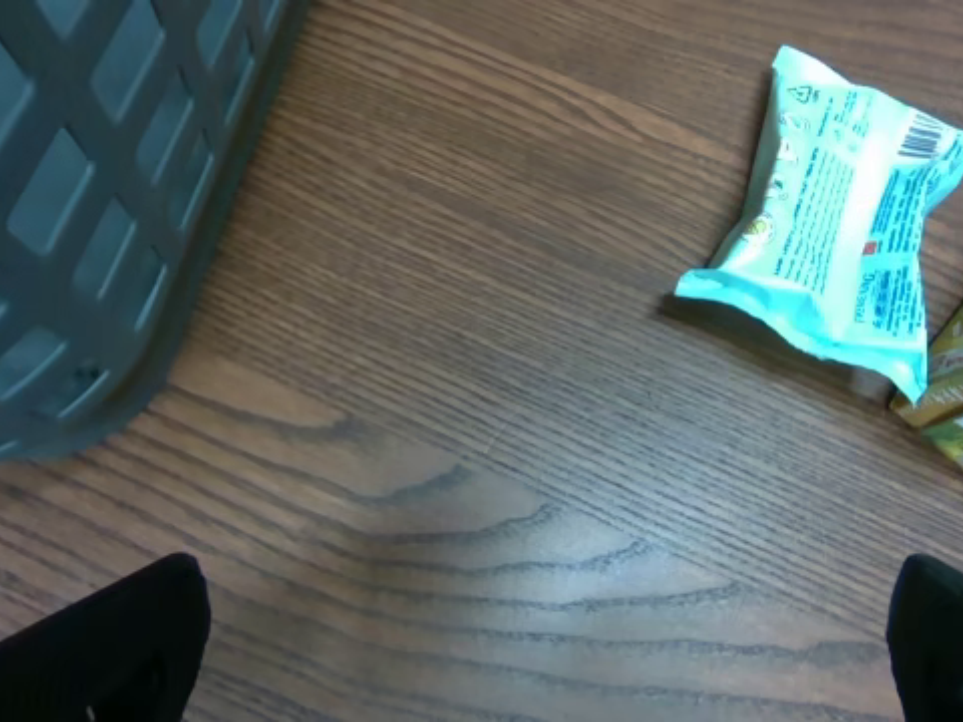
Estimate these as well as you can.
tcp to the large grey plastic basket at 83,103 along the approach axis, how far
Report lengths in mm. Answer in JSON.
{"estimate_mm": 60}
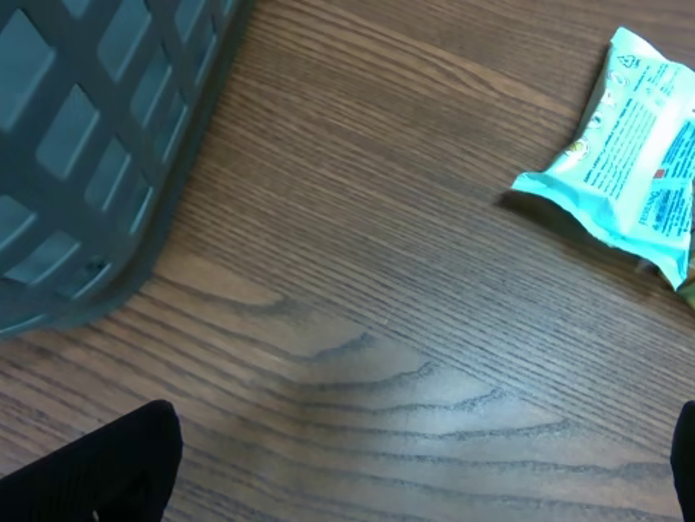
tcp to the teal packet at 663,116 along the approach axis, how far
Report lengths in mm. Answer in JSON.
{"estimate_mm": 167}
